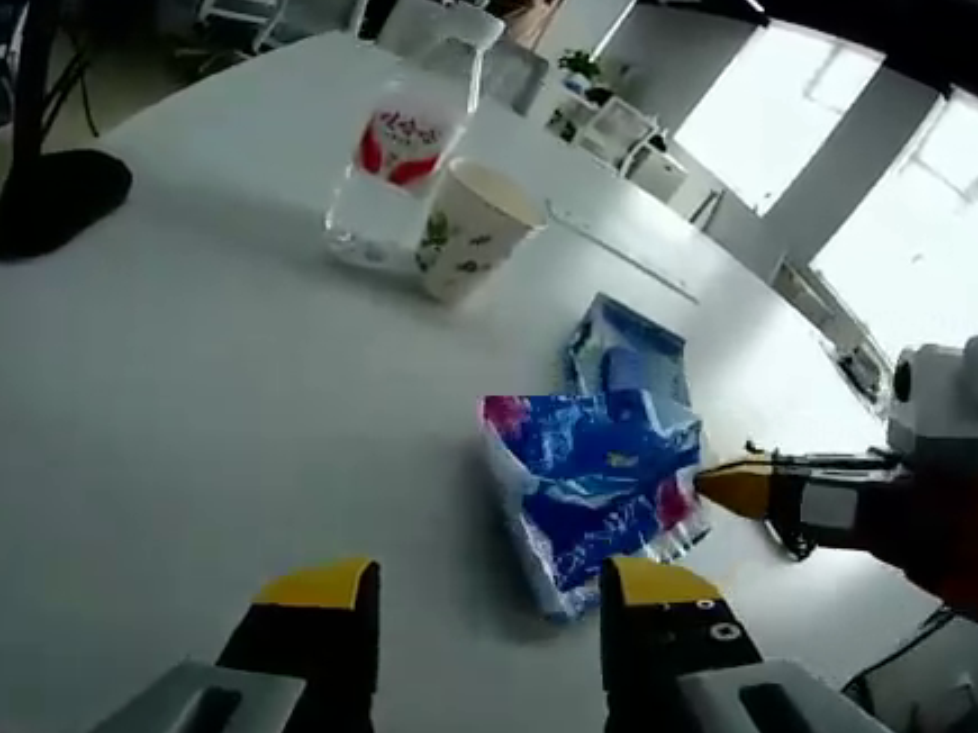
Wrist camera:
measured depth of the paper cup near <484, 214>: 26.6 centimeters
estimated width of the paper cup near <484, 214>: 5.8 centimeters
